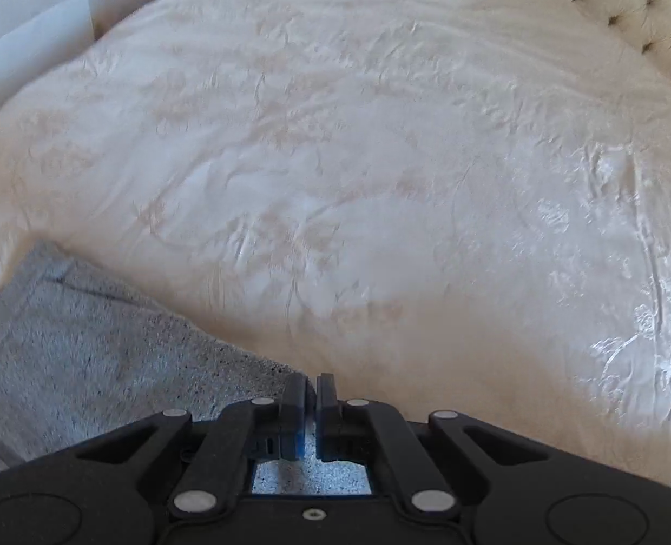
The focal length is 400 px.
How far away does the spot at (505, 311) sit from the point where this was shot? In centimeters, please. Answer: 35.6 centimeters
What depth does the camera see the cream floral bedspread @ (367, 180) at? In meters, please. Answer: 0.398 meters
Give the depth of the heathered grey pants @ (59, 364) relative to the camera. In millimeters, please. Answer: 239 millimeters
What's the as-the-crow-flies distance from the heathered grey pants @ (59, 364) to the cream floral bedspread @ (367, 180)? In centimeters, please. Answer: 32.4 centimeters
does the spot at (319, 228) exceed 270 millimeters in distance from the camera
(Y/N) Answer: Y
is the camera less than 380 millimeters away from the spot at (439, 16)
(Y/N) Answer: N
